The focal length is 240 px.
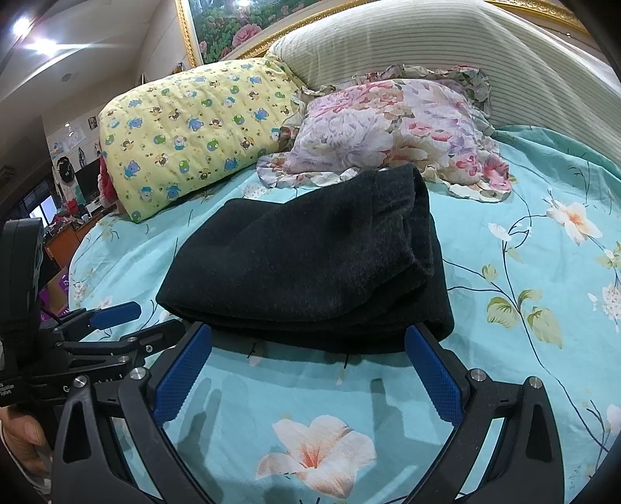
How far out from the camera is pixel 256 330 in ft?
0.599

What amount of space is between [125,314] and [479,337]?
12.39 inches

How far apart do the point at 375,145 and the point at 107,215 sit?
58.9cm

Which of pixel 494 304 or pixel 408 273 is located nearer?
pixel 408 273

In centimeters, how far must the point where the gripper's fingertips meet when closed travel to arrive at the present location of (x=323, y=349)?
5.2

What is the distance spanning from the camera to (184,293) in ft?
0.564

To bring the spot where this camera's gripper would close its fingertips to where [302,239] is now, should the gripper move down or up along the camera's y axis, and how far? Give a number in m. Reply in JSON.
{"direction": "up", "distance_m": 0.048}

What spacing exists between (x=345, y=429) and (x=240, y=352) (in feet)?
0.339

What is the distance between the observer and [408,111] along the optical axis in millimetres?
328

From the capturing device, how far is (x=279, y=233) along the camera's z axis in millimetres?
174

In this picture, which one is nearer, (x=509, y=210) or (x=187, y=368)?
(x=187, y=368)

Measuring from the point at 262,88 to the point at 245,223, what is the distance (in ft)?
1.503

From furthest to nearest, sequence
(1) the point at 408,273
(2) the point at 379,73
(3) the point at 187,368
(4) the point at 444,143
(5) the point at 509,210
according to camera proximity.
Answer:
(2) the point at 379,73 > (4) the point at 444,143 > (5) the point at 509,210 > (1) the point at 408,273 > (3) the point at 187,368

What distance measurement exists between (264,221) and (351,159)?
10.59 inches

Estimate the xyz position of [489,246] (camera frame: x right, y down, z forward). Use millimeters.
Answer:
(190, -9, 198)

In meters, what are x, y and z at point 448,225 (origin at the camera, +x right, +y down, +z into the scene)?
(0.161, -0.034, 0.239)

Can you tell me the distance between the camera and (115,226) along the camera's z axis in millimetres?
367

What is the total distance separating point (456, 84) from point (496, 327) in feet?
1.429

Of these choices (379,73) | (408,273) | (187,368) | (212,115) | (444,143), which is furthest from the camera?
(212,115)

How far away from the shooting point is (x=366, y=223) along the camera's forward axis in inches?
6.05

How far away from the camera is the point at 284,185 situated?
0.426 metres

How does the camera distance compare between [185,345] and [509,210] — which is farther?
[509,210]

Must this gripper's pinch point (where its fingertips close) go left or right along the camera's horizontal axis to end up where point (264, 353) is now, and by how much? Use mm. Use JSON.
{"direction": "left", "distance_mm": 35}

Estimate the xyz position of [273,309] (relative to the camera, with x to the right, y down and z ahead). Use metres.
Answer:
(-0.022, 0.034, 0.145)

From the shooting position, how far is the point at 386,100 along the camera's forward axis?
35.2 centimetres

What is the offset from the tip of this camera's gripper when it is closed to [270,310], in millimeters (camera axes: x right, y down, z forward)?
(-25, -2, 16)

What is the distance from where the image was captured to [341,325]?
0.138m
